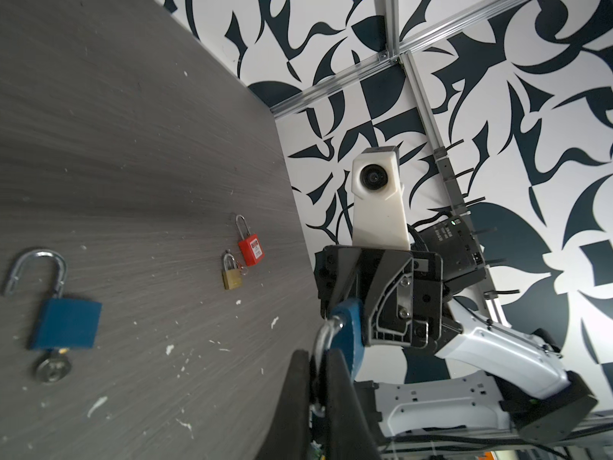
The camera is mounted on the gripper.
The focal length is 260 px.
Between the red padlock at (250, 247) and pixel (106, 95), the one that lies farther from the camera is the red padlock at (250, 247).
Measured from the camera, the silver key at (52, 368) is 21cm away.
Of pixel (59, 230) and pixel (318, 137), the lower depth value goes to pixel (59, 230).
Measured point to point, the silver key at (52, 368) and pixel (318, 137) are 79cm apart.
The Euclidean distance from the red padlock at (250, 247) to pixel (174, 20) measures 42cm.
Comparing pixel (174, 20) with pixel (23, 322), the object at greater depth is pixel (174, 20).
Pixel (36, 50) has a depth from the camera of 25cm.
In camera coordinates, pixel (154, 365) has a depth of 28cm.
